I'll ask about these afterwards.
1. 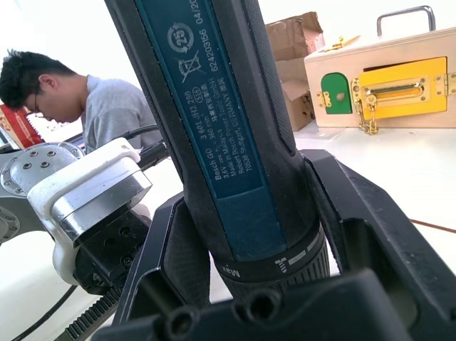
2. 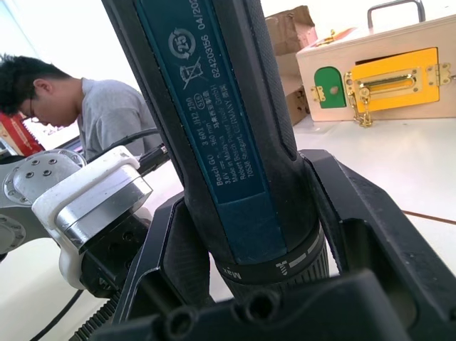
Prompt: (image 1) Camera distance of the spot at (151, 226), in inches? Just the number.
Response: 3.0

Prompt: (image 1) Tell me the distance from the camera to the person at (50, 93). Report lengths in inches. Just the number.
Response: 33.9

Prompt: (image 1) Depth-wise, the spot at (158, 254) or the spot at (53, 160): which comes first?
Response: spot at (158, 254)

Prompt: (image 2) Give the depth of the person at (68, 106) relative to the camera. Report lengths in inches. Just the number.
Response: 34.4

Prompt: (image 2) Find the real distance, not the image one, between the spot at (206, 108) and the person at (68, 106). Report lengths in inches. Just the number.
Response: 38.3

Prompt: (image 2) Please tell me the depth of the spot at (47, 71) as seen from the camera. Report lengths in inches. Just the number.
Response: 33.9

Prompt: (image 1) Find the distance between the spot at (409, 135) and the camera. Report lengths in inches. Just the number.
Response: 14.4

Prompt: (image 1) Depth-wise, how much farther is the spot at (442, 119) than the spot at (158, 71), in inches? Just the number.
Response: 11.3

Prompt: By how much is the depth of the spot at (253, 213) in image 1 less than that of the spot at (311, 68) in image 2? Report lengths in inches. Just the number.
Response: 13.9

